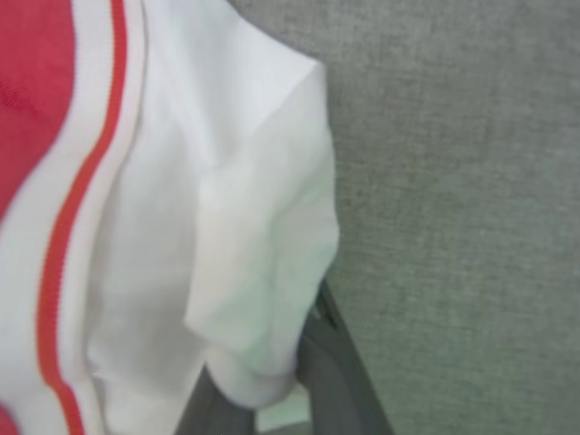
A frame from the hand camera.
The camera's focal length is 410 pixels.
From the lens, the spot at pixel [129, 0] is about 9.3 cm away.
The distance between the camera and the spot at pixel [552, 355] comes out to 10.1 cm.
In this image, the depth of the spot at pixel [345, 278] is roughly 10.2 cm.
The spot at pixel [242, 11] lies at a distance from the spot at pixel [345, 278] of about 7.1 cm.
